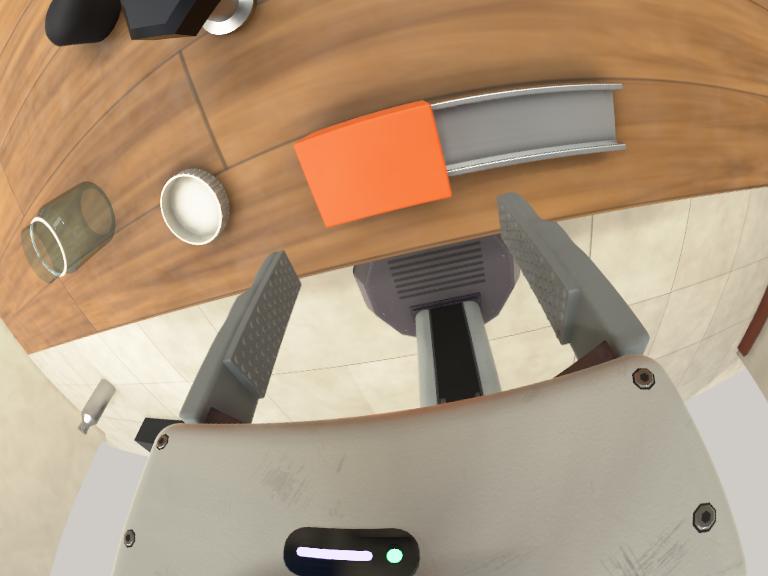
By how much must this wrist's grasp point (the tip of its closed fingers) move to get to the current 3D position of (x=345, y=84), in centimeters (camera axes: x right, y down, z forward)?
(-3.4, -14.0, 7.0)

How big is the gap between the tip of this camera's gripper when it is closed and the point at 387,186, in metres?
0.069

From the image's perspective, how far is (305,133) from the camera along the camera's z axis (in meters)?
0.239

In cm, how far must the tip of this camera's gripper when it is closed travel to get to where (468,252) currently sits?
77.0

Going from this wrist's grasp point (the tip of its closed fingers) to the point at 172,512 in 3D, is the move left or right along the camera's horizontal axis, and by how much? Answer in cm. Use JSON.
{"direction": "left", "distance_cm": 4.3}

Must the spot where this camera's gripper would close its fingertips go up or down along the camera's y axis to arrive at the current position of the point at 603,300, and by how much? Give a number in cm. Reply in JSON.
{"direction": "down", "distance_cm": 2.5}

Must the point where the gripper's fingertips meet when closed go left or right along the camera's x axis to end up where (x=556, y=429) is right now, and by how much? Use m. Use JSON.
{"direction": "right", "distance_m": 0.021}

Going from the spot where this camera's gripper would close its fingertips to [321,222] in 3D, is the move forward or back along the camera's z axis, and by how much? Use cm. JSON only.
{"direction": "forward", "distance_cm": 14.4}

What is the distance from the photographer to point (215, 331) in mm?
1481

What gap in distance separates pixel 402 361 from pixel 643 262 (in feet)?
4.196

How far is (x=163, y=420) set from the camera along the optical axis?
2.235 metres

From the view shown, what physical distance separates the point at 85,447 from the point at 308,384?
13.891 ft

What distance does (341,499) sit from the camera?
0.038 m

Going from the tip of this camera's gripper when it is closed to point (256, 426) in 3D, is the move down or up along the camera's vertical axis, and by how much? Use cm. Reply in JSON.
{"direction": "down", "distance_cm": 4.8}

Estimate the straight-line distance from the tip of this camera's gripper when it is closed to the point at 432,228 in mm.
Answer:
153

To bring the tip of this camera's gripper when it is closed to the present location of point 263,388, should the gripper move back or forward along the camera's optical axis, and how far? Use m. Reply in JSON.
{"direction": "back", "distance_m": 0.041}

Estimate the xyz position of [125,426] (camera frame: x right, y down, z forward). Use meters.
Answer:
(-3.067, 1.643, 2.625)

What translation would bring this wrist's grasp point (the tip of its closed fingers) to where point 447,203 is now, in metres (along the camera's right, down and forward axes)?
(0.053, -0.054, 0.128)

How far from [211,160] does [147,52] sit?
0.139m

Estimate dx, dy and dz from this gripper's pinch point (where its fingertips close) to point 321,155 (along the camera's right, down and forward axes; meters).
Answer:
(-0.043, -0.063, 0.042)
